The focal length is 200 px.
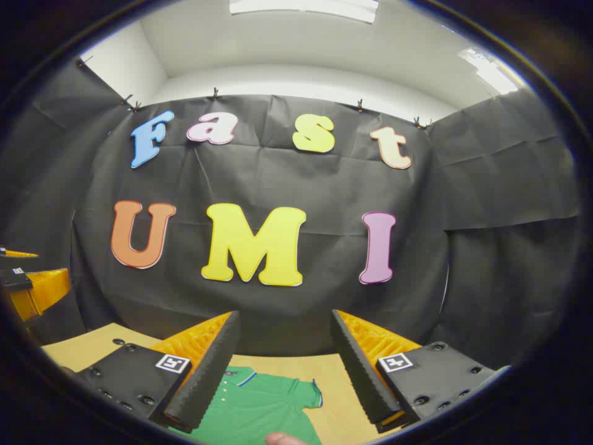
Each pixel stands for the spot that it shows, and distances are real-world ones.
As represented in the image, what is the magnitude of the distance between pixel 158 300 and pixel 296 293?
20.09 inches

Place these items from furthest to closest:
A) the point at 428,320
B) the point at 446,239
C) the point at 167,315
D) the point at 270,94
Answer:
1. the point at 270,94
2. the point at 446,239
3. the point at 428,320
4. the point at 167,315

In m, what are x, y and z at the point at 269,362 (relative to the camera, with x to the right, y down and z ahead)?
(-0.088, 0.570, 0.541)

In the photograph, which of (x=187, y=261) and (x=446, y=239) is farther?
(x=446, y=239)

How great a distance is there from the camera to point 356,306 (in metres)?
0.659

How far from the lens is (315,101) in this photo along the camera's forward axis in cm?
94.0

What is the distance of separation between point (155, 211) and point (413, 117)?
179.1 cm

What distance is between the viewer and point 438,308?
27.85 inches

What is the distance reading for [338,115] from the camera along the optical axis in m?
0.932

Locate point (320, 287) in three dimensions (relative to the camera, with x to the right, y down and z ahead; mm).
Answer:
(87, 254, 648)

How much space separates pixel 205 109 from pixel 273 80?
21.84 inches

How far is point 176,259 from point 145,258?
0.131 m

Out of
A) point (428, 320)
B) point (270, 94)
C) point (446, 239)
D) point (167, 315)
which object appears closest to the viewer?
point (167, 315)

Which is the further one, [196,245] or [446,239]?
[446,239]

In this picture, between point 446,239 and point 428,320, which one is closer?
point 428,320

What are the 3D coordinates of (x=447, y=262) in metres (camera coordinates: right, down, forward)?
(0.758, 0.218, 0.757)

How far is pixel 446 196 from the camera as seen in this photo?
830 millimetres

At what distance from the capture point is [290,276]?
2.110ft

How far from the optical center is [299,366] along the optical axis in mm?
533

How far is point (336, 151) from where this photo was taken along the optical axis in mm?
850

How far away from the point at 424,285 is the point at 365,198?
1.713 ft

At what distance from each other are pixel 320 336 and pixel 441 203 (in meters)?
0.925

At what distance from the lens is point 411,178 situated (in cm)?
84.7
